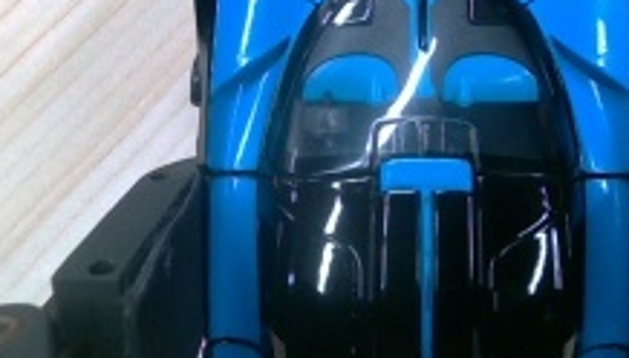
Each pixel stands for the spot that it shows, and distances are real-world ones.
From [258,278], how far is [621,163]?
4.9cm

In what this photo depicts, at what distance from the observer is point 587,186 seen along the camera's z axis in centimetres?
7.7

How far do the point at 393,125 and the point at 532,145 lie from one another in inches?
0.68

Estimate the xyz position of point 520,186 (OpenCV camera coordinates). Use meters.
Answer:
(0.025, 0.001, 0.075)

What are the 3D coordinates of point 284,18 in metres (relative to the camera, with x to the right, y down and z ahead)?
(-0.004, -0.021, 0.083)

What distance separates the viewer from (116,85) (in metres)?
0.181

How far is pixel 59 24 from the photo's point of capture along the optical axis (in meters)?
0.187

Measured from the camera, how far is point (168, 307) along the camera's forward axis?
75mm

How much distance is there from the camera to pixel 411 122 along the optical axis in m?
0.077

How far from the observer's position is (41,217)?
0.173m

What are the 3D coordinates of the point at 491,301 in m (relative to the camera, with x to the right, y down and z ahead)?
(0.021, 0.015, 0.074)

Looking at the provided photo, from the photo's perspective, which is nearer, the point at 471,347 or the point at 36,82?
the point at 471,347

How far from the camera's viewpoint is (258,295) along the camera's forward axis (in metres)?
0.081

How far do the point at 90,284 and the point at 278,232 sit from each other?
0.024 meters

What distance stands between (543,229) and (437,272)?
1.5cm

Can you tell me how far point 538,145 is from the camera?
0.249ft

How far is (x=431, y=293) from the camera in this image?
7.3 cm

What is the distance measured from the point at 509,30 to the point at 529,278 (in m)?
0.031

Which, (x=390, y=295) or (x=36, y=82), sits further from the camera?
(x=36, y=82)

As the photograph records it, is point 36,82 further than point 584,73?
Yes

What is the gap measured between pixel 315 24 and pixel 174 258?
0.035 meters
